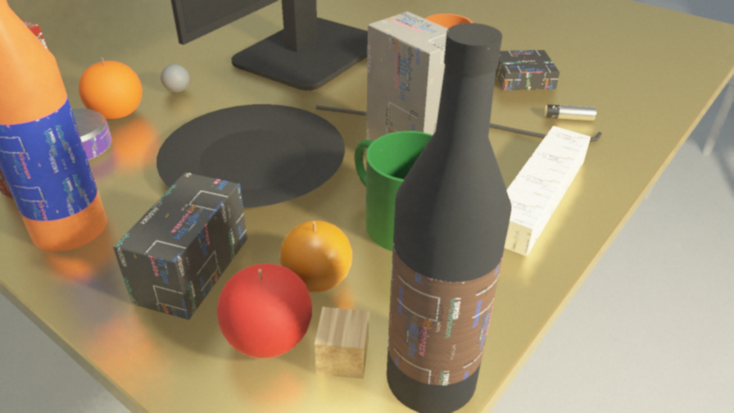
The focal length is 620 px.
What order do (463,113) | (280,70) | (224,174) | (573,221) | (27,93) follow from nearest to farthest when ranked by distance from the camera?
1. (463,113)
2. (27,93)
3. (573,221)
4. (224,174)
5. (280,70)

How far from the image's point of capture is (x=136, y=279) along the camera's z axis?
1.812ft

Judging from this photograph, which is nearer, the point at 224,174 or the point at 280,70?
the point at 224,174

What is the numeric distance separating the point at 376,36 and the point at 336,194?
0.598ft

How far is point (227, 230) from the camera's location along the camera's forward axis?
603mm

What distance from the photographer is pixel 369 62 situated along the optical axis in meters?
0.71

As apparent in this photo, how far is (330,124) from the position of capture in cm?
80.5

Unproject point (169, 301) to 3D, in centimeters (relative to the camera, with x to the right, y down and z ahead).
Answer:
(-17.8, 8.6, 55.8)

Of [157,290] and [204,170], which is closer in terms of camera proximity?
[157,290]

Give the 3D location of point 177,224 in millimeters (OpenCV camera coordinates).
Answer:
(-171, 16, 558)

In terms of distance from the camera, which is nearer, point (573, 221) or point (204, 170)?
point (573, 221)

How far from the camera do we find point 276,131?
2.667 feet

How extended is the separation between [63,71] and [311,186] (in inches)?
19.82

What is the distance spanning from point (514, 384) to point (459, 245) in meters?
1.10

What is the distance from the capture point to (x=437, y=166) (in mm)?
370

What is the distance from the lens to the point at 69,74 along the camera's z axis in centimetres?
93.9

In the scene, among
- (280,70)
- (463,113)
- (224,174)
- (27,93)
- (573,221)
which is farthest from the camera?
(280,70)

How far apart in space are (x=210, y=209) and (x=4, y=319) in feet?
3.99

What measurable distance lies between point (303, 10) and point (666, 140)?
1.827 feet

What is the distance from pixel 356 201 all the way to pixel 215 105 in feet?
0.97

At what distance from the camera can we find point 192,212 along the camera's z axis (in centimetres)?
57.1

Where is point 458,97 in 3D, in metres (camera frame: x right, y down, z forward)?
(0.051, -0.060, 0.344)

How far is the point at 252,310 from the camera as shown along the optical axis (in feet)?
1.61
